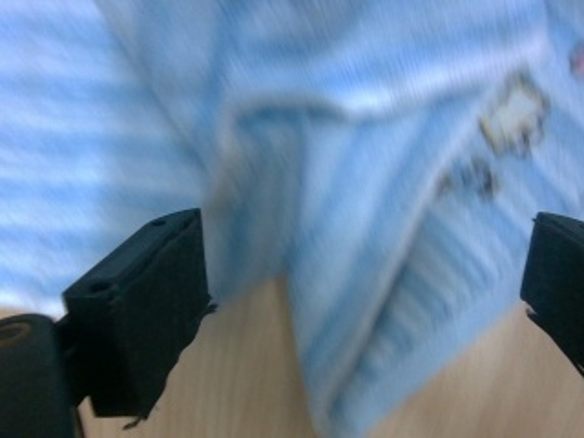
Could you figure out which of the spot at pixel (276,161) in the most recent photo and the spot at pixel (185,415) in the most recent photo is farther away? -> The spot at pixel (185,415) in the most recent photo
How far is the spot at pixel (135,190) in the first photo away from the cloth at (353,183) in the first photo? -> 3.3 inches
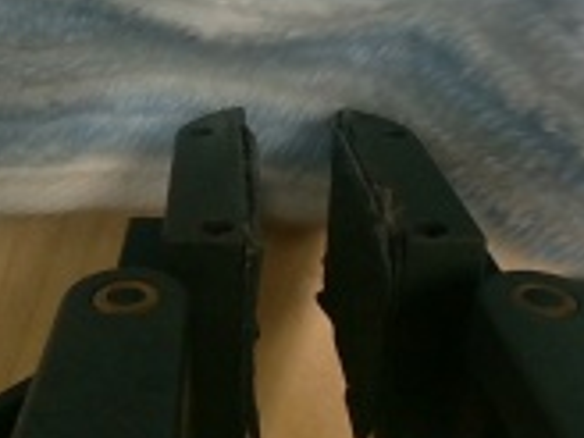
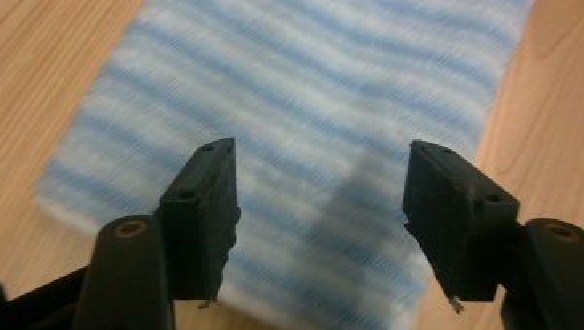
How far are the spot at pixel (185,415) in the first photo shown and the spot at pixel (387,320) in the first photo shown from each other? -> 3.9 inches
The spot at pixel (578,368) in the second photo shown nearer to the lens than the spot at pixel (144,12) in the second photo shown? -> Yes
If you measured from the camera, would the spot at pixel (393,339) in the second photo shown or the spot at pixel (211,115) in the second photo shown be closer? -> The spot at pixel (393,339) in the second photo shown
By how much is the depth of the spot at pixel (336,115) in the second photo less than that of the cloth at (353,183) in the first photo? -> 1.5 inches
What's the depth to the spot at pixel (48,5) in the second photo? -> 4.3 inches
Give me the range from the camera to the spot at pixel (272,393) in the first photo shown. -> 6.6 inches
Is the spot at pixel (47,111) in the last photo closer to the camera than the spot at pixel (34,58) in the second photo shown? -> No
